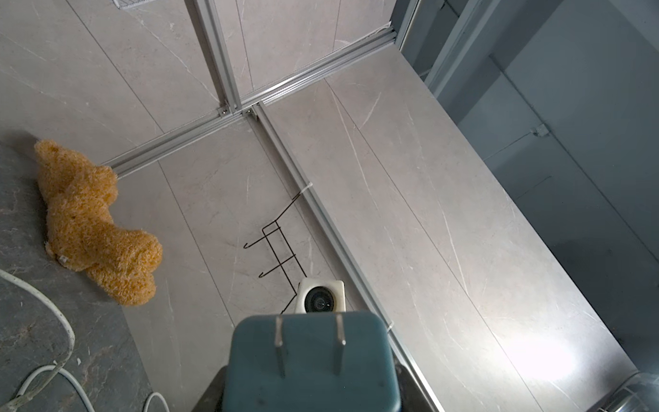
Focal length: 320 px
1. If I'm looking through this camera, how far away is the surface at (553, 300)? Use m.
0.78 m.
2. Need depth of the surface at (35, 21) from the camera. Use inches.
18 in.
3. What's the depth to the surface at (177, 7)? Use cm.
55 cm.
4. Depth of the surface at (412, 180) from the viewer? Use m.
0.85 m.
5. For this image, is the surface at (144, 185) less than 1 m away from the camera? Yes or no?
Yes.
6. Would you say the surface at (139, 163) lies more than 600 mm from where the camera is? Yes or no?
Yes.
